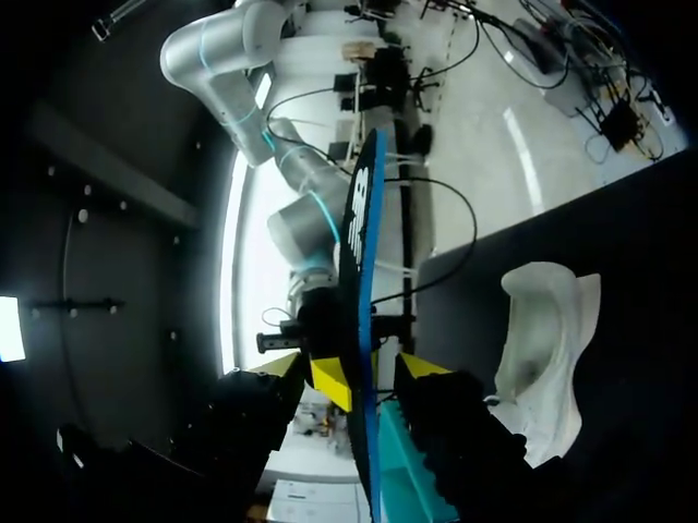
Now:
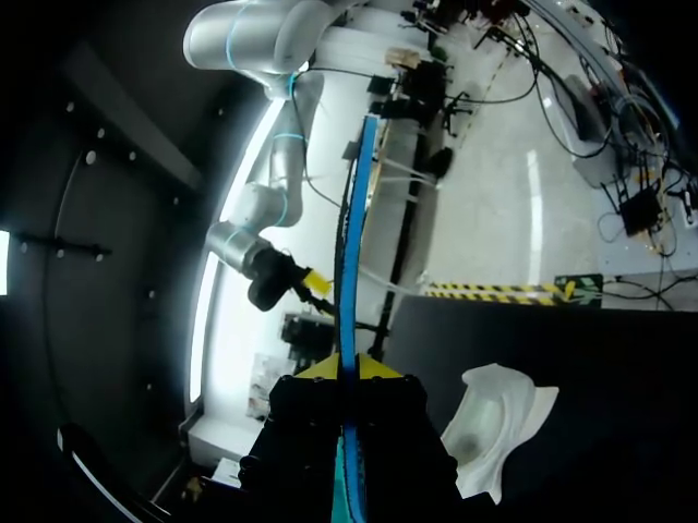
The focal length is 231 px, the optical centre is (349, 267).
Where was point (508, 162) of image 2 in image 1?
[486, 120]
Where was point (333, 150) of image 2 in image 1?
hidden
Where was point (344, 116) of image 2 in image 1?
[318, 120]
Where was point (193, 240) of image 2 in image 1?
[202, 275]
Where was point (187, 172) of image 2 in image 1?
[180, 210]
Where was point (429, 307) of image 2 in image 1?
[447, 262]
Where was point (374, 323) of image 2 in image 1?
[398, 312]
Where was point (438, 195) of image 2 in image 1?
[429, 172]
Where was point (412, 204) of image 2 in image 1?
[406, 187]
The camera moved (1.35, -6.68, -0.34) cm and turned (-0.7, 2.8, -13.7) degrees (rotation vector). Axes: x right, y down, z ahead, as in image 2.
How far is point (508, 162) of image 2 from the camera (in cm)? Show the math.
Same point in image 1: (486, 120)
Lens distortion: too large to triangulate
Depth ≈ 126.9 cm
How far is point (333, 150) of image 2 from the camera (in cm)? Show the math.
Same point in image 1: hidden, so can't triangulate
Depth ≈ 314.0 cm
